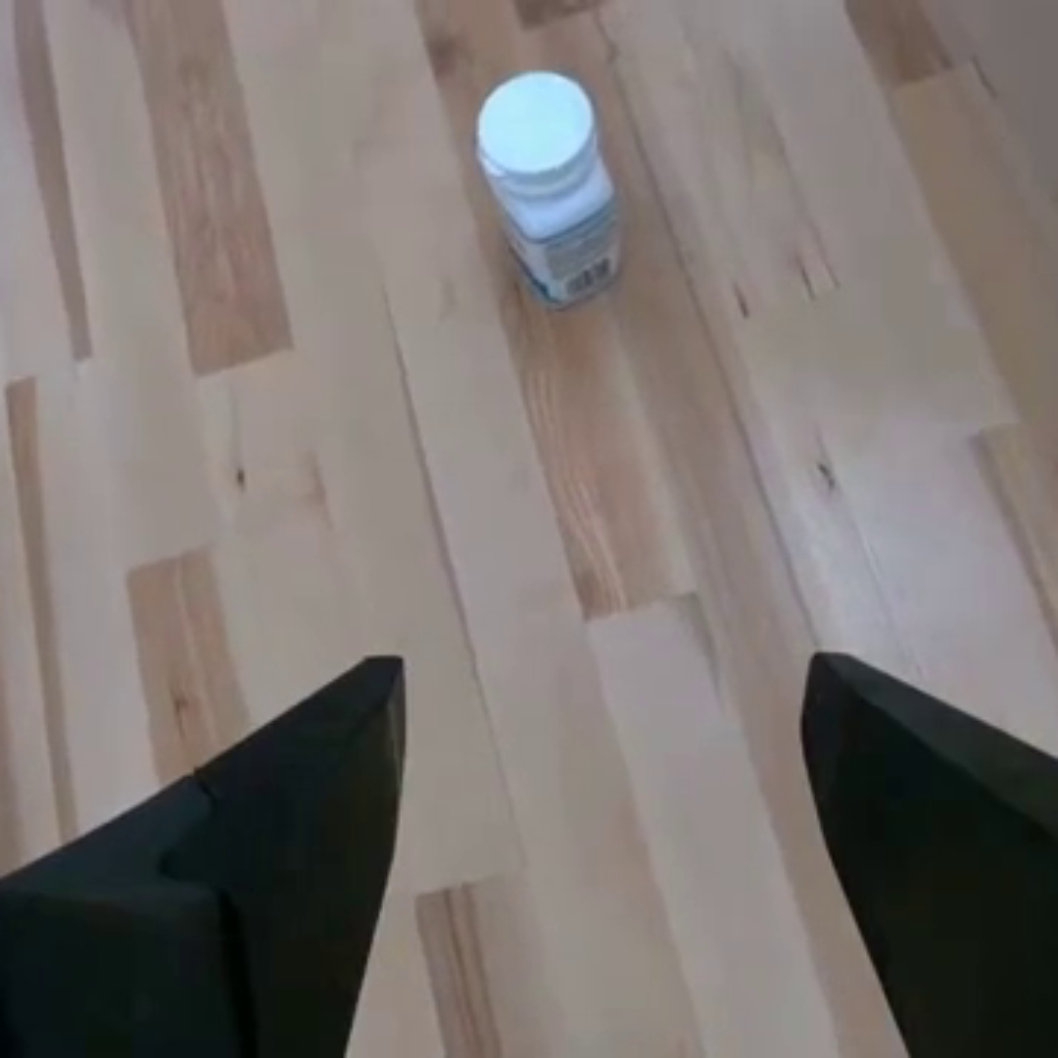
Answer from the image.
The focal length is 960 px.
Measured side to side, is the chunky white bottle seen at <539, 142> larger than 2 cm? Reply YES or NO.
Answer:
YES
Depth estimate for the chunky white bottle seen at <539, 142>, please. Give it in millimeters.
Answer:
318 mm
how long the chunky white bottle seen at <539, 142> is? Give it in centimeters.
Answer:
8.8 cm
